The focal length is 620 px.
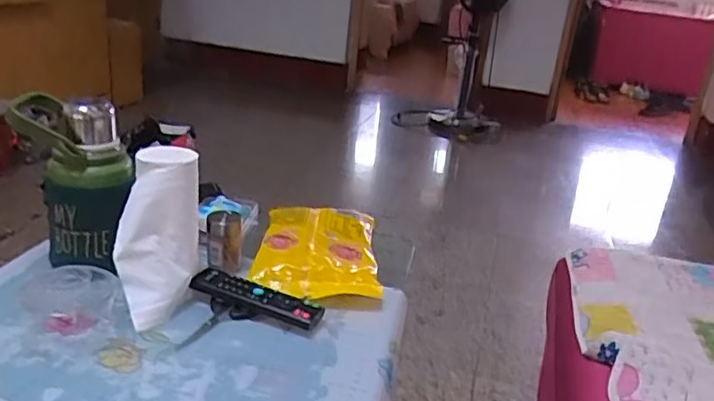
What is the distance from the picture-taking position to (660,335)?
0.862 m

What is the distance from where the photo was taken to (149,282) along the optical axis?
686mm

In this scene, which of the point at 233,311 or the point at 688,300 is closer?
the point at 233,311

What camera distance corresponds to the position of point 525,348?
1584 mm

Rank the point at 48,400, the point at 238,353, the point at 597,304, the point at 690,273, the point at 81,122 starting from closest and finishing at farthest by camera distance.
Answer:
1. the point at 48,400
2. the point at 238,353
3. the point at 81,122
4. the point at 597,304
5. the point at 690,273

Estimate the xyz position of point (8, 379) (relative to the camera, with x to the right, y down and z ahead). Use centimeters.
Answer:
(-33.0, 17.0, 58.5)

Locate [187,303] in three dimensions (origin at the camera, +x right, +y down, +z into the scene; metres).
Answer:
(-0.202, 0.122, 0.737)

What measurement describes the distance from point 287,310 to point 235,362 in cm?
9.0

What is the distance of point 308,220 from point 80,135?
12.19 inches

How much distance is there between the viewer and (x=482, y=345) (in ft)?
5.206

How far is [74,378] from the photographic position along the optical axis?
1.950ft

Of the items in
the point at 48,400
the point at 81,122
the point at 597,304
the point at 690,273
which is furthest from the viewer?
the point at 690,273

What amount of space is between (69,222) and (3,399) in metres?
0.236

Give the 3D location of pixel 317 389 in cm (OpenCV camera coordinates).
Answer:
(-3.9, 18.9, 62.0)

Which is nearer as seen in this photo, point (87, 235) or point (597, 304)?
point (87, 235)

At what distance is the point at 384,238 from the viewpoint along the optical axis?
2.041 meters

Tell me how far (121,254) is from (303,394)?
0.256 meters

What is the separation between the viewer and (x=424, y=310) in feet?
5.211

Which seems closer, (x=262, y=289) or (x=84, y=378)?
(x=84, y=378)

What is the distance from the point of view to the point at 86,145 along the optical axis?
731 millimetres

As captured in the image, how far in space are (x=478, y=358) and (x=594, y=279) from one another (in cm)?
59.6

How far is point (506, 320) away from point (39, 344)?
1382mm

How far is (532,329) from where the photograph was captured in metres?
1.631
